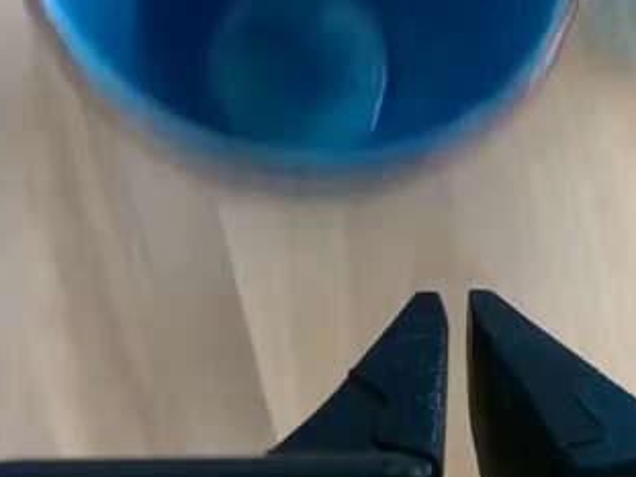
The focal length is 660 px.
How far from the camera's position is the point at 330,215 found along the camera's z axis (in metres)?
0.197

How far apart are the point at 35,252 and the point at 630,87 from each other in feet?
0.676

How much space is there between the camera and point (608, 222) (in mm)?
201

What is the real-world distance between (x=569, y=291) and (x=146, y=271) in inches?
5.61

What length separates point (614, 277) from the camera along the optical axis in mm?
201

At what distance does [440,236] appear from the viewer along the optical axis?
199 millimetres

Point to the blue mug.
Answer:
(297, 3)

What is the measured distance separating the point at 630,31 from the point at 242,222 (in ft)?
0.404

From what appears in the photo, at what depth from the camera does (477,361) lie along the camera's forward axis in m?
0.089

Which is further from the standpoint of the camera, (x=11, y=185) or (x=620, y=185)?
(x=11, y=185)

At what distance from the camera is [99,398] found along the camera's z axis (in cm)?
23.8

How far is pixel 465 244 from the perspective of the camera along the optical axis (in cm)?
19.9

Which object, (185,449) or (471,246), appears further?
(185,449)

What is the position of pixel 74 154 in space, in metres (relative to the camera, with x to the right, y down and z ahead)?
(-0.083, -0.029, 0.240)

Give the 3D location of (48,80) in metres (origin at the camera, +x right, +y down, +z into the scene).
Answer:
(-0.093, -0.055, 0.240)

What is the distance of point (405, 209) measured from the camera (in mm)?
198

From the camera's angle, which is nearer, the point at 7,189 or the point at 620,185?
the point at 620,185

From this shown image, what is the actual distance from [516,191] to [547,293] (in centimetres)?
3.3
